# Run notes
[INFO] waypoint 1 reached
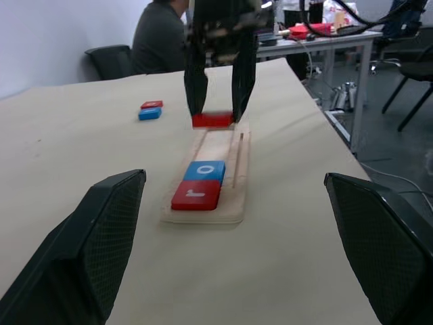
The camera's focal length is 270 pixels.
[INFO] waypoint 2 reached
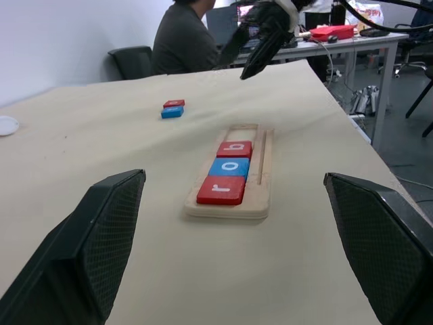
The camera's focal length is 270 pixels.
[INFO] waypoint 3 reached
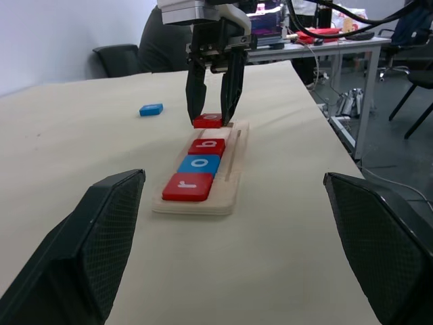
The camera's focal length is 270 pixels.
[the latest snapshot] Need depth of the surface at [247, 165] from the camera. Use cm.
25.2
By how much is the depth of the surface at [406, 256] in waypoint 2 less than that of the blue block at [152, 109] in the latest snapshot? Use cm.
36.8
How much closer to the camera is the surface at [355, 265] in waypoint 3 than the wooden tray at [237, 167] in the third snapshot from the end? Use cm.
16.7
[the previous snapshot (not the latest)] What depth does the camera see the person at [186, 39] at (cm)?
89.0
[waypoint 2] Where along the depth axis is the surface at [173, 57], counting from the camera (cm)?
91.6
